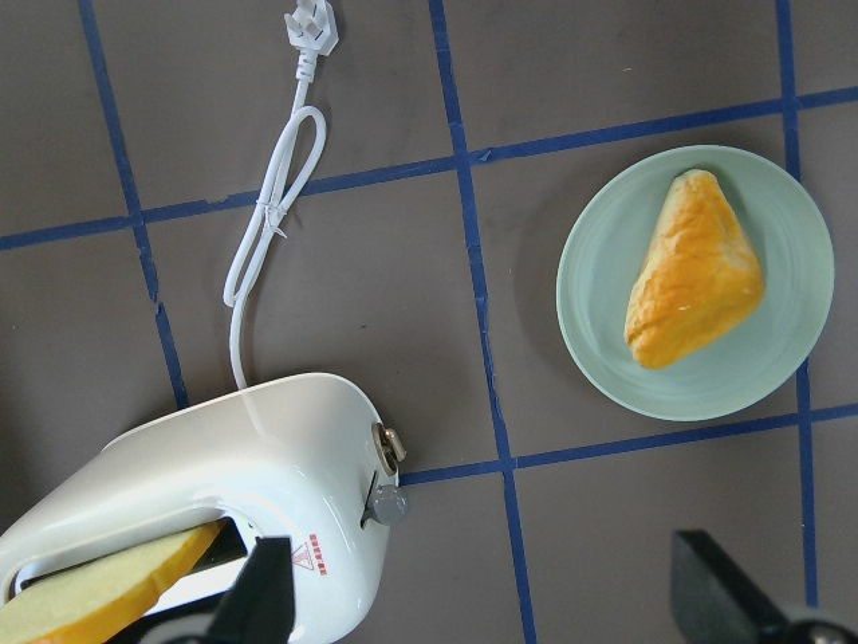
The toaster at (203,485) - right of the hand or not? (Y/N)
N.
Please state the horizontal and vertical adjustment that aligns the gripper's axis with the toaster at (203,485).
Left 0.135 meters, down 0.049 meters.
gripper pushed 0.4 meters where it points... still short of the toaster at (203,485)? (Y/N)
N.
